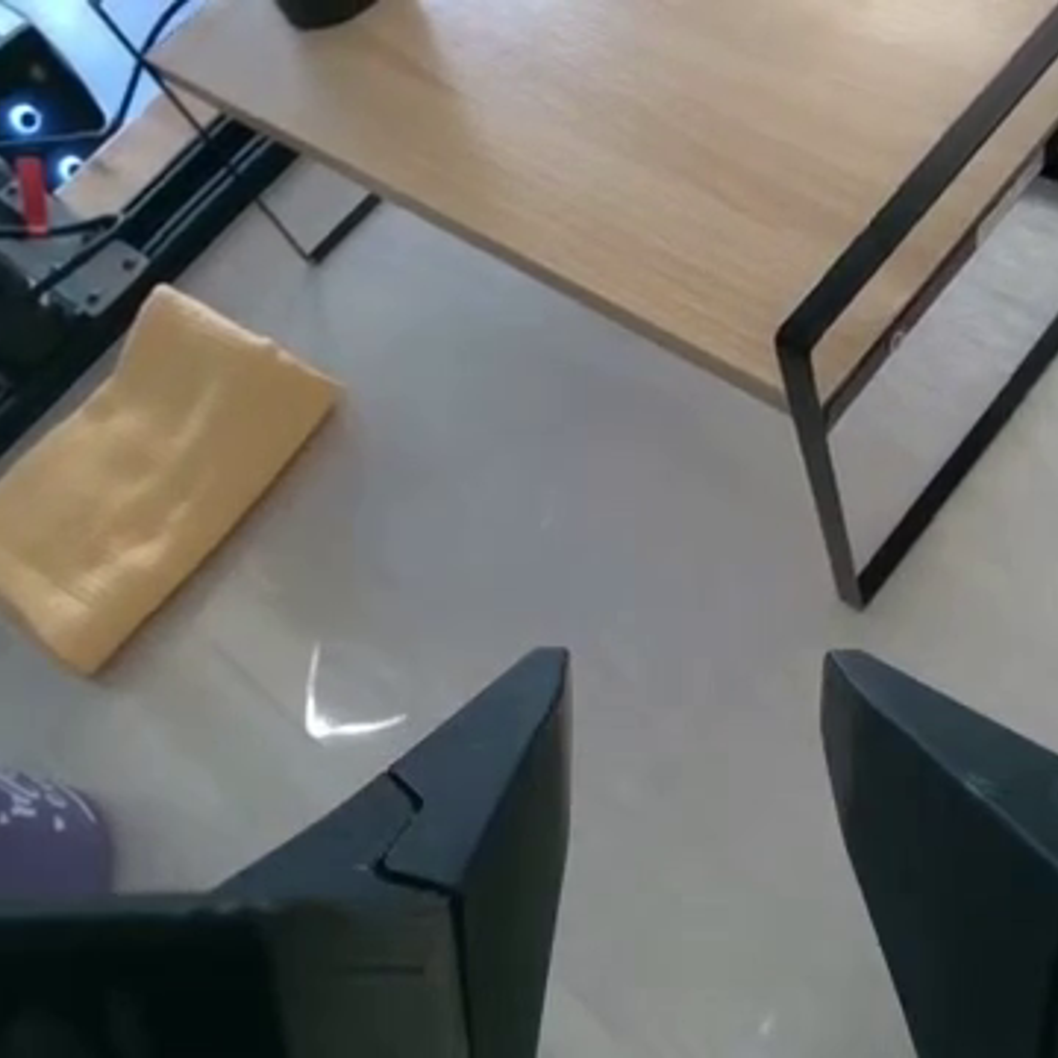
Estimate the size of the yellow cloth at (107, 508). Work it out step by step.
True size ~ 18.6 cm
Endpoints: (15, 616), (257, 336)
Apparent size = sqrt((257 - 15)**2 + (616 - 336)**2) = 370 px
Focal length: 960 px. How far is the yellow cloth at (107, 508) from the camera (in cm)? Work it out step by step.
Distance = focal length * true size / apparent size = 960 * 18.6 / 370 = 48.3 cm
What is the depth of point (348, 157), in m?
0.378
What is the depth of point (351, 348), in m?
0.545
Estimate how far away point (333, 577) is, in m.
0.474
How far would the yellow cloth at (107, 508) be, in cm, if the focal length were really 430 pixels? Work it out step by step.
Distance = focal length * true size / apparent size = 430 * 18.6 / 370 = 21.6 cm
